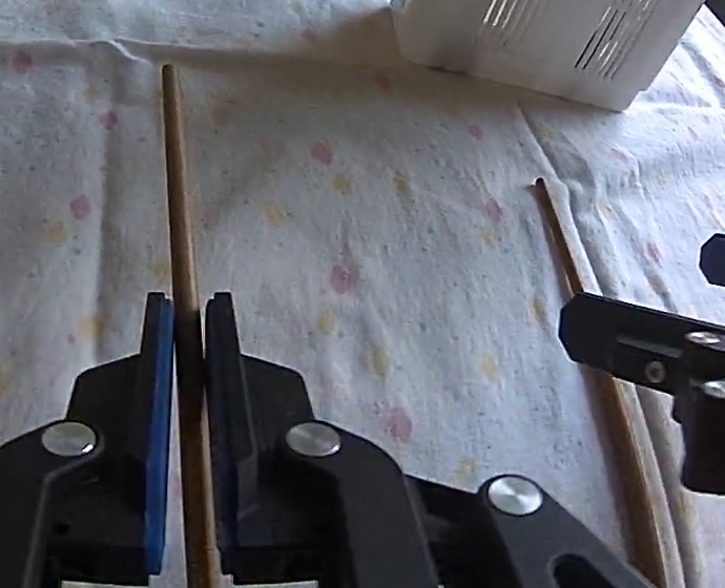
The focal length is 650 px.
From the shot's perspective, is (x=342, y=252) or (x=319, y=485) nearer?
(x=319, y=485)

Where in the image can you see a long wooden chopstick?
(175, 161)

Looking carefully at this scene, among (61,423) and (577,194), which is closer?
(61,423)

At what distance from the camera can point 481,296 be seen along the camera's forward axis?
217 mm

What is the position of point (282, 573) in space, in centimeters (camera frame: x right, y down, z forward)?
(-0.8, 3.6, 7.7)

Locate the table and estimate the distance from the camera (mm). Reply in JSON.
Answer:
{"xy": [348, 169], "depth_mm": 226}

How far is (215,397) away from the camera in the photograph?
9.4 centimetres

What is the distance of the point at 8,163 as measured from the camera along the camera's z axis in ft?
0.599

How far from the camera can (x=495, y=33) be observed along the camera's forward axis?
260mm

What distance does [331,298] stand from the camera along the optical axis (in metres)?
0.198

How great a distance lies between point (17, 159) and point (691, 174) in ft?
1.012

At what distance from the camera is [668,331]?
14.3 centimetres

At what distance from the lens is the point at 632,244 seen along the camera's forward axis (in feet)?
0.844

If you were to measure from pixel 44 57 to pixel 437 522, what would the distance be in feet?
0.702

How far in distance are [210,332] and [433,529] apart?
0.051 metres

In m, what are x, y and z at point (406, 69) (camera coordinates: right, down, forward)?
(0.021, -0.095, 0.268)

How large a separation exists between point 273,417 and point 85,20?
0.208 metres

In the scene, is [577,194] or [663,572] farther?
[577,194]

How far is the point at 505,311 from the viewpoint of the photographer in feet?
0.713
